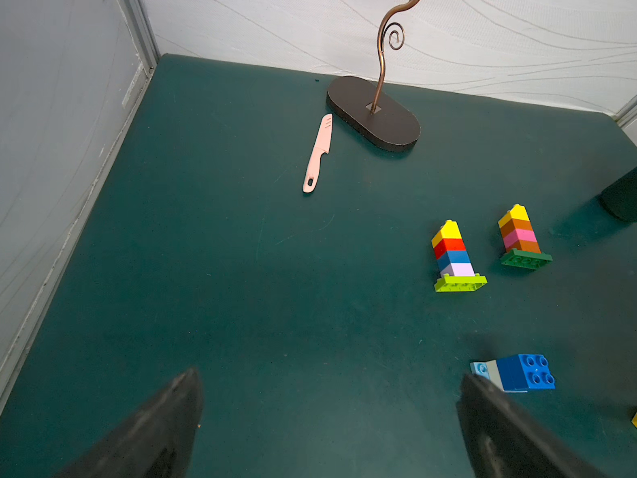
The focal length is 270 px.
Should the hand be moved left or right to match up with the blue square lego brick at (x=525, y=374)? Use a full sentence.
Answer:
The lateral correction needed for the blue square lego brick at (x=525, y=374) is to the right.
If the gripper moves 9 inches in the direction it points, is it still short of the blue square lego brick at (x=525, y=374), or not?
Answer:
no
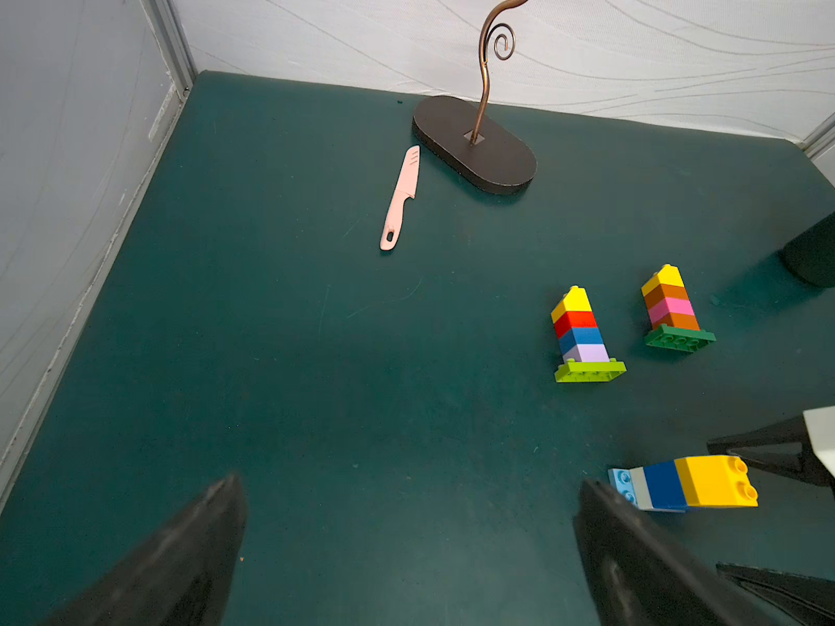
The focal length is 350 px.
Should the hand be moved left or right to match up with the yellow square lego brick at (x=575, y=298)? Use a full sentence.
Answer:
The lateral correction needed for the yellow square lego brick at (x=575, y=298) is to the right.
If the gripper moves 12 inches in the direction it points, is it still short of the pink plastic knife, or not?
Answer:
yes
